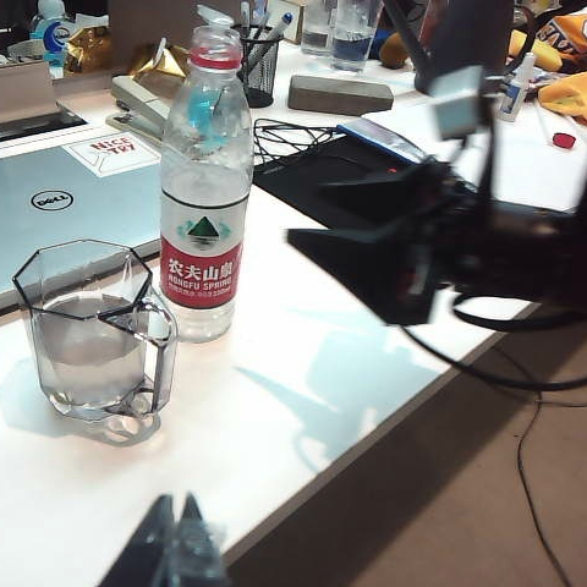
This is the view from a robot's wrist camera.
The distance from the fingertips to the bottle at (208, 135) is 28 centimeters.
